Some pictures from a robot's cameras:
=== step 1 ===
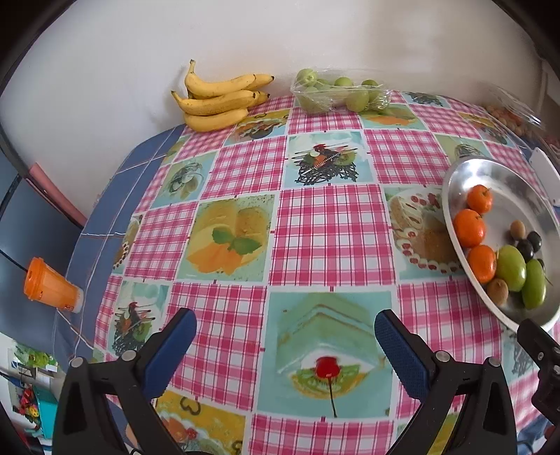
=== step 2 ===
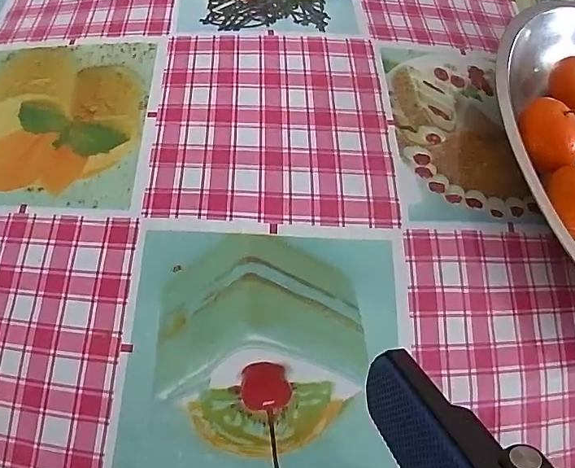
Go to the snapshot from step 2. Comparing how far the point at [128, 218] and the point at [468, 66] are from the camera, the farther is the point at [468, 66].
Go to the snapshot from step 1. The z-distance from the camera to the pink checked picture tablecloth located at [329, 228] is 22.5 cm.
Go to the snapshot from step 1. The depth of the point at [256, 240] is 24.0 cm.
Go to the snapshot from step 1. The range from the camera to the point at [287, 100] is 41.0 cm.
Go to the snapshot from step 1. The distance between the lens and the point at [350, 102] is 30.1 cm.
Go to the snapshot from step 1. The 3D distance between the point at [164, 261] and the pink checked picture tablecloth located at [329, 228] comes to 21.7 cm.
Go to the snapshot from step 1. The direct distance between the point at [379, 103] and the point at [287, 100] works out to 21.7 cm.
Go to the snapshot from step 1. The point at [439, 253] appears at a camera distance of 17.8 cm.
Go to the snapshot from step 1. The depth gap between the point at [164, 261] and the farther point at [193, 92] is 9.5 cm.
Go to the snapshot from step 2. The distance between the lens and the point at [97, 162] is 23.9 cm.
